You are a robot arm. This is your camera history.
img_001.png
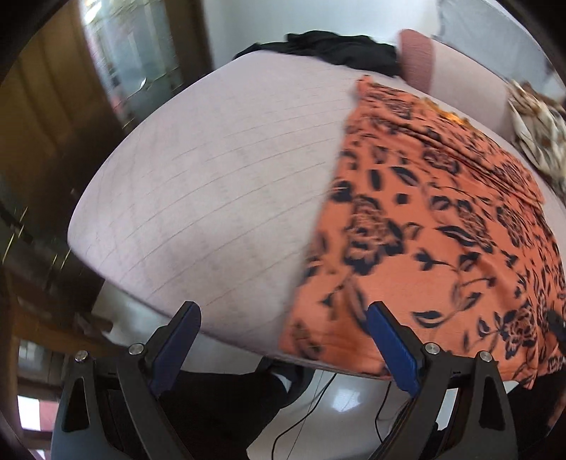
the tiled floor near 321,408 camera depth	47.0 cm
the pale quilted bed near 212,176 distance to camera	20.0 cm
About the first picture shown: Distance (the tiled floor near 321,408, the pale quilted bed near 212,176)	62.1 cm
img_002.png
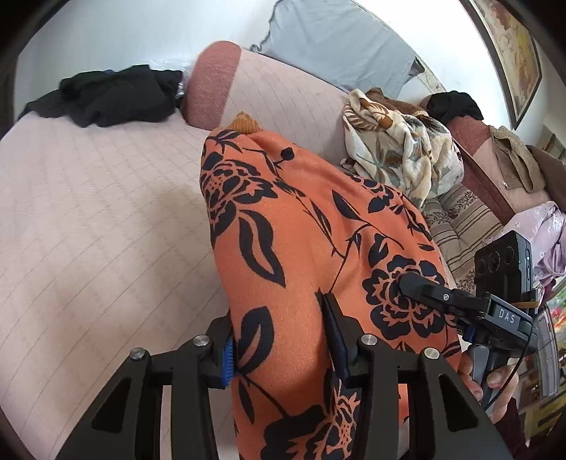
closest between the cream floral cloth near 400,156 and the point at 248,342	The point at 248,342
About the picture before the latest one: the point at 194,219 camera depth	17.4 cm
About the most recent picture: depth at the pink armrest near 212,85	37.7 cm
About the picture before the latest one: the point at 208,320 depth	14.1 cm
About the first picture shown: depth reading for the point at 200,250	16.1 cm
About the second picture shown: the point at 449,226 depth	60.6 cm
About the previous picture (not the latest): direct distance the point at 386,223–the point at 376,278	4.9 cm
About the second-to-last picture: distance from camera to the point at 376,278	14.3 cm
